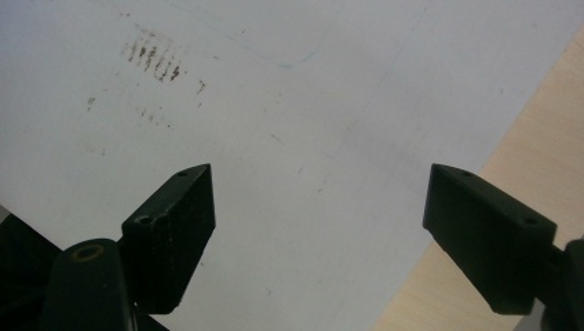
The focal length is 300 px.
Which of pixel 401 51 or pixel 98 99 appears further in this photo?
pixel 98 99

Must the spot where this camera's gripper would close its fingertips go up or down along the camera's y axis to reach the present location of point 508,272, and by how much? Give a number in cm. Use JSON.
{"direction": "down", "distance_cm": 1.9}

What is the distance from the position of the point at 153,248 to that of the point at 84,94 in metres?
0.35

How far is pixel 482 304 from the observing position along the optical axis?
0.965 feet

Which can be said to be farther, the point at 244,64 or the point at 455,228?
the point at 244,64

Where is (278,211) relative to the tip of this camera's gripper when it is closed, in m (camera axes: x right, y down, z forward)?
(-0.022, 0.040, 0.191)

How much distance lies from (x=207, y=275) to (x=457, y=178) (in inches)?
11.25

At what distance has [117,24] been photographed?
12.83 inches

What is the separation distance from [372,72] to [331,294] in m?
0.22

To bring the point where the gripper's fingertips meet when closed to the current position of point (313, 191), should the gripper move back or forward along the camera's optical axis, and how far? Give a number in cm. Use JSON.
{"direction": "forward", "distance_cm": 18.7}

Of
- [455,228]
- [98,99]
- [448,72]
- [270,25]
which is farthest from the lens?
[98,99]

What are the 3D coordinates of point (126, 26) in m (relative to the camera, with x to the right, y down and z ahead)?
(-0.181, -0.151, 0.325)

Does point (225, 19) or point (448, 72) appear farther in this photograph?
point (225, 19)

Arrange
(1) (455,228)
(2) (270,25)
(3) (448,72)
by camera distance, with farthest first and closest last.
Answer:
1. (2) (270,25)
2. (3) (448,72)
3. (1) (455,228)

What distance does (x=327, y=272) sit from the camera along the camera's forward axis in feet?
0.98

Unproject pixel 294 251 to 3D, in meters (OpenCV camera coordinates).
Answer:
(0.003, 0.087, 0.302)

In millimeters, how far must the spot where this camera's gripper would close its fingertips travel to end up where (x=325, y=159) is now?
187

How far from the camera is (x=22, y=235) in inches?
18.97

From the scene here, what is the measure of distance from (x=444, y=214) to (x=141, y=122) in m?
0.32

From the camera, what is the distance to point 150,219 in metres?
0.07

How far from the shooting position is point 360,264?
29.4 centimetres

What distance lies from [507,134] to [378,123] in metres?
0.13

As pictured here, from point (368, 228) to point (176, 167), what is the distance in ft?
0.68

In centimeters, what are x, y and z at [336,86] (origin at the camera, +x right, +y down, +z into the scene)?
(4.5, -7.8, 29.6)

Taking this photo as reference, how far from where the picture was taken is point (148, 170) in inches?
12.68

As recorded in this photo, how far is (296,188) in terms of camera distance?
0.30 m

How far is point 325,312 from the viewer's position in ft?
0.98
